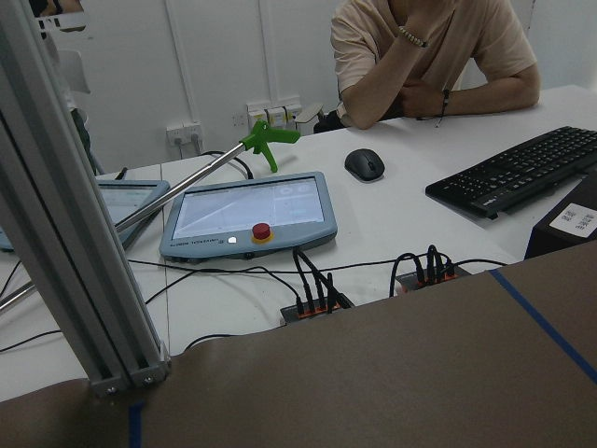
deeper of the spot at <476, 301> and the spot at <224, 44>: The spot at <224, 44>.
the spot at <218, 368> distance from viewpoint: 41.9cm.
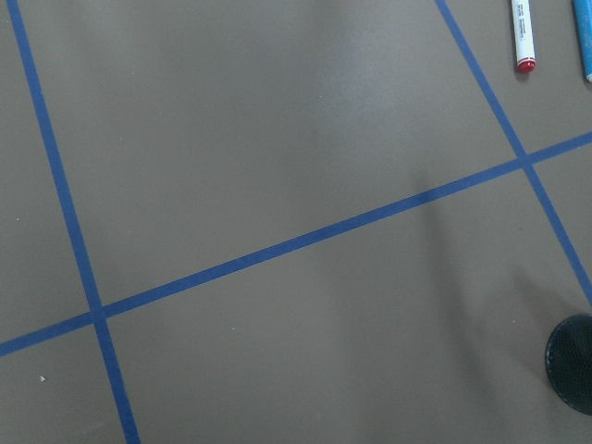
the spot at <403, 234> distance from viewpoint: 38.2cm.
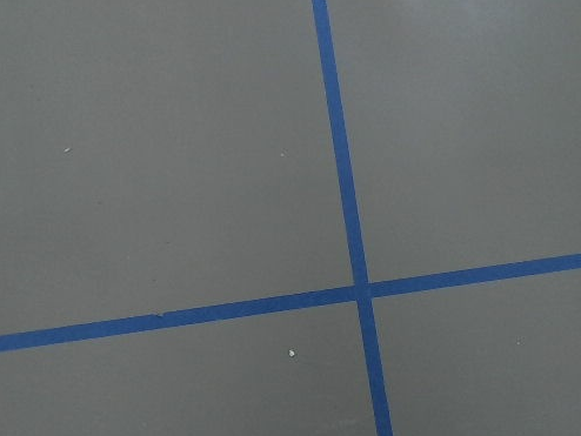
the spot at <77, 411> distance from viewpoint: 34.7cm.
